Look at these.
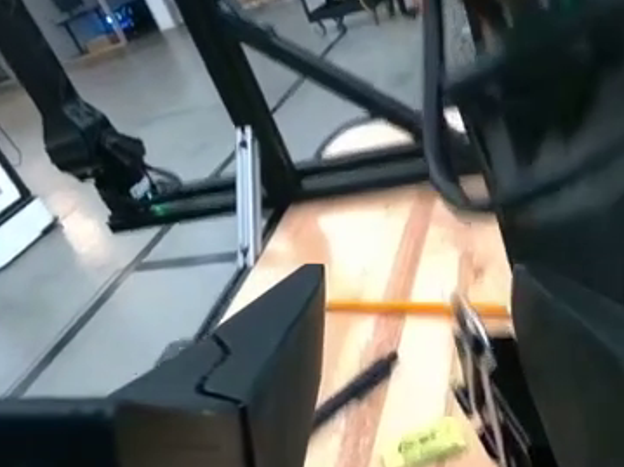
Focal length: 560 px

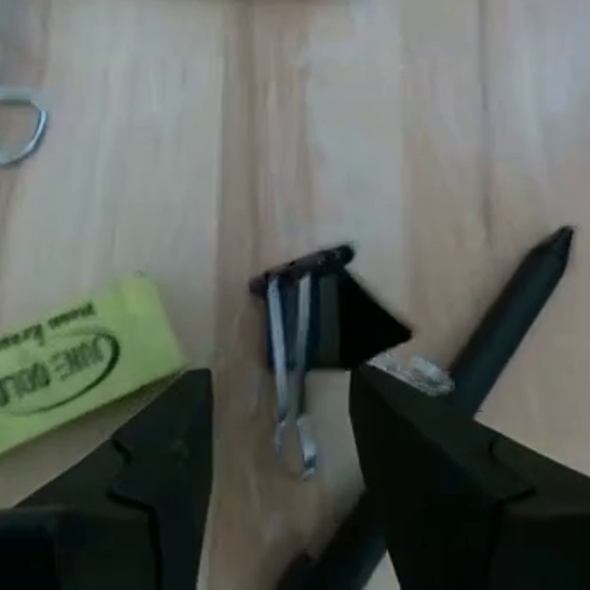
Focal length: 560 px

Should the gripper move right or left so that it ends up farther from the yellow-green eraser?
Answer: right
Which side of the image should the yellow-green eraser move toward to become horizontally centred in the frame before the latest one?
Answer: left
